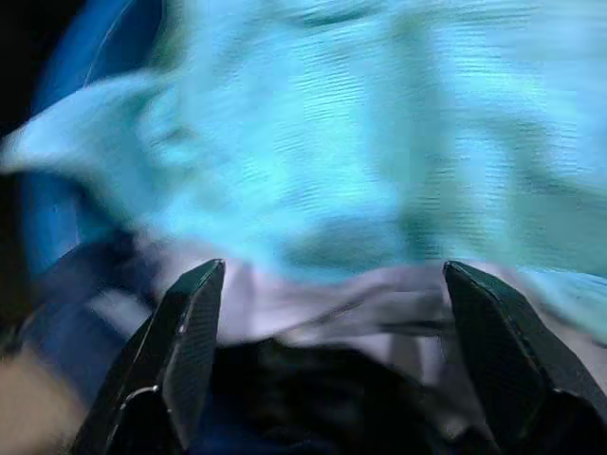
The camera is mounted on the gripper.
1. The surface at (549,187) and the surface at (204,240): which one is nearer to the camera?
the surface at (549,187)
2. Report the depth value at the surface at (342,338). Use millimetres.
142 millimeters
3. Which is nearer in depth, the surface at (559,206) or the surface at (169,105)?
the surface at (559,206)
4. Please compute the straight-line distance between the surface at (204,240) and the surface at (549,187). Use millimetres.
133 millimeters
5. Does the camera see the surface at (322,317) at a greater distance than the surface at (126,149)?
no
